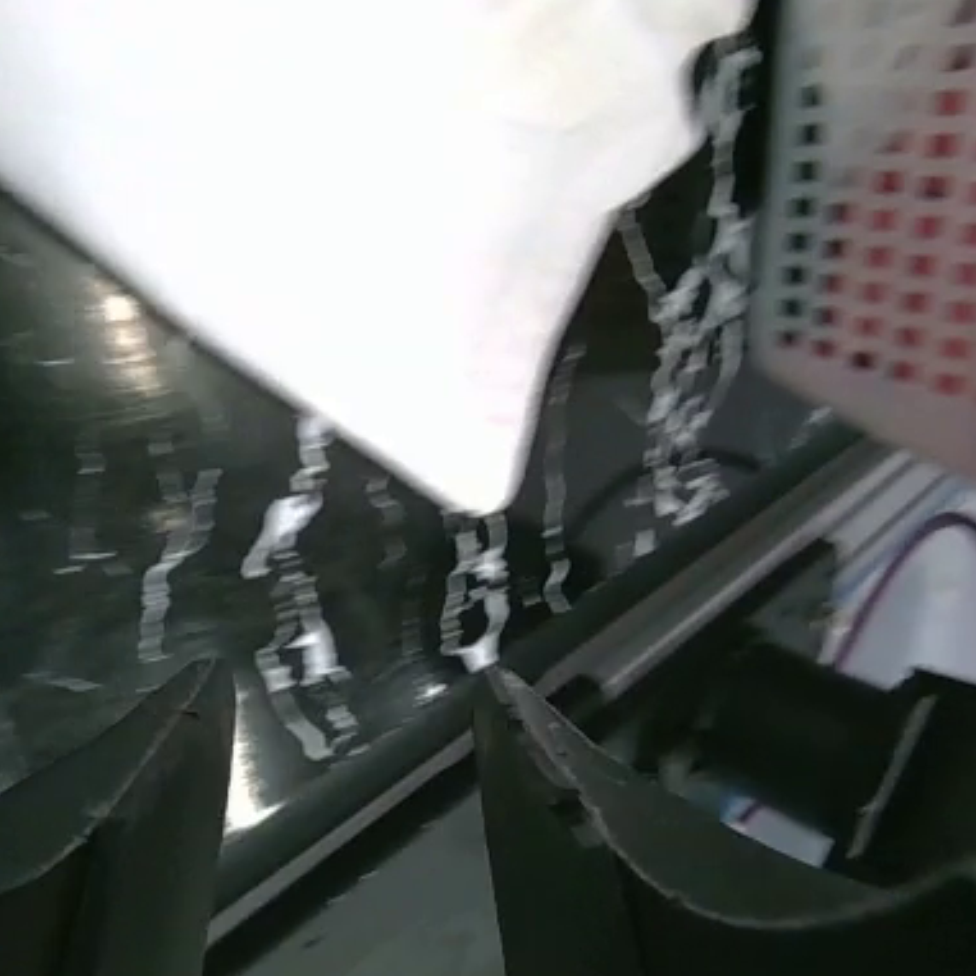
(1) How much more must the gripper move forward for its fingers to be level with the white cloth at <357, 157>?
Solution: Along the gripper's pointing direction, the white cloth at <357, 157> lies ahead of the fingertips by 0.113 m.
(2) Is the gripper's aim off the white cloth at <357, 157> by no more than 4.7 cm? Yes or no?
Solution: Yes
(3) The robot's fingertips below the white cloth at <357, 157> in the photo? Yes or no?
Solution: Yes.
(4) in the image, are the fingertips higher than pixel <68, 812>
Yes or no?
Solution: Yes.
